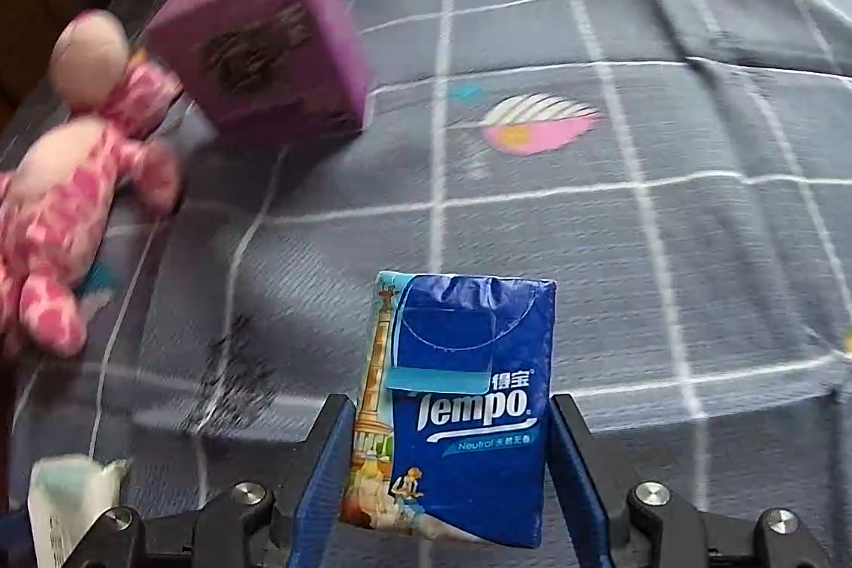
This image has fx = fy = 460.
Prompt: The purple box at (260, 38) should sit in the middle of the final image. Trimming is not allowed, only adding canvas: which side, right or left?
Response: left

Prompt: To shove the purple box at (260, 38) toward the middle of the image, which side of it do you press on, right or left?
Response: left

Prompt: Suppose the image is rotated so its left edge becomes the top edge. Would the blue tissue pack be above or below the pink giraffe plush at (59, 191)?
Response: below

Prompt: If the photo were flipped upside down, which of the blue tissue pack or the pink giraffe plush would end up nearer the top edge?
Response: the blue tissue pack

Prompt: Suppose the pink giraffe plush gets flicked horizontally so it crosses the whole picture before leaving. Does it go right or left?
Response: right

